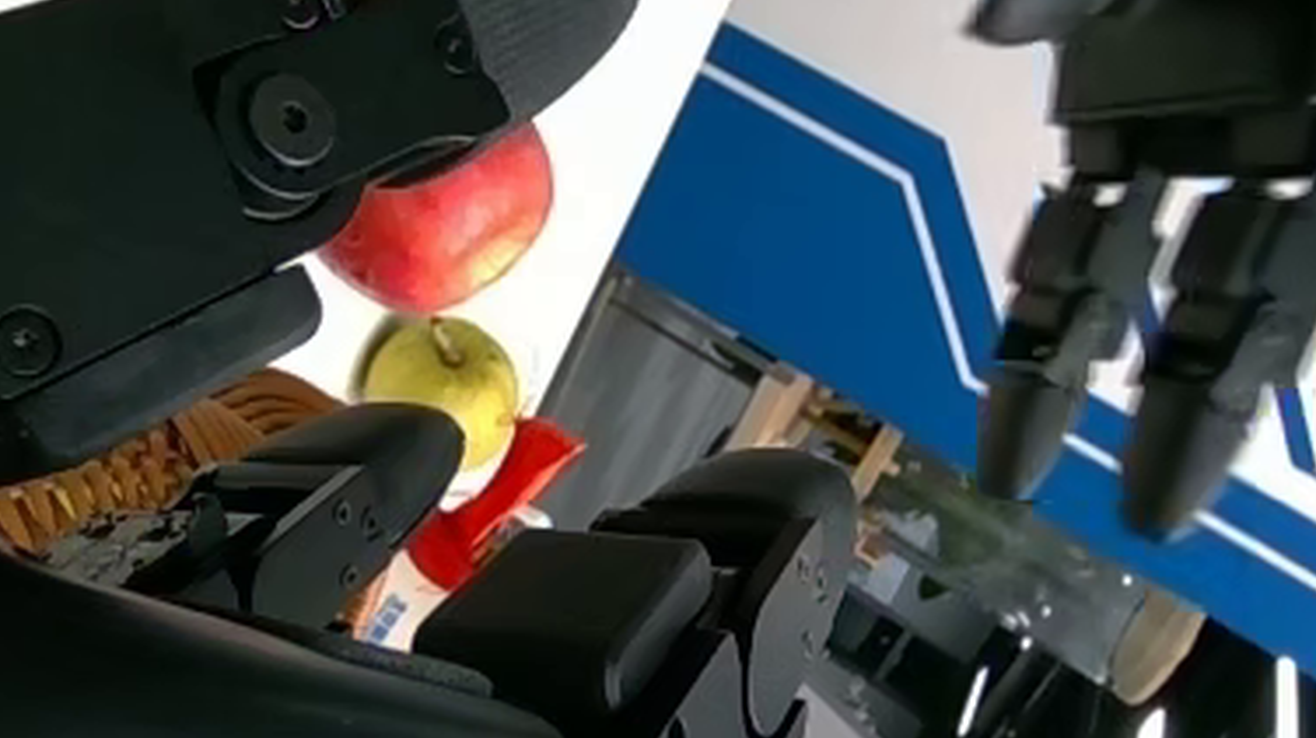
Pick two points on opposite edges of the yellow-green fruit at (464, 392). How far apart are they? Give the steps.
Real size ≈ 6.2 cm
Opposite edges: (387, 337), (513, 427)
Size in the image = sqrt((513 - 387)^2 + (427 - 337)^2) = 155 px
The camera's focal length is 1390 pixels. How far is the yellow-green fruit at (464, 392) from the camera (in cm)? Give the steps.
Depth = focal length * real size / size in the image = 1390 * 6.2 / 155 = 55.6 cm
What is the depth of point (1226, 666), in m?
3.94
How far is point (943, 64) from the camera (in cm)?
101.5
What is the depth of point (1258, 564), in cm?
99.3
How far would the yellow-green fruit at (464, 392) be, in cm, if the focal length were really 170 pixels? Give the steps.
Depth = focal length * real size / size in the image = 170 * 6.2 / 155 = 6.8 cm
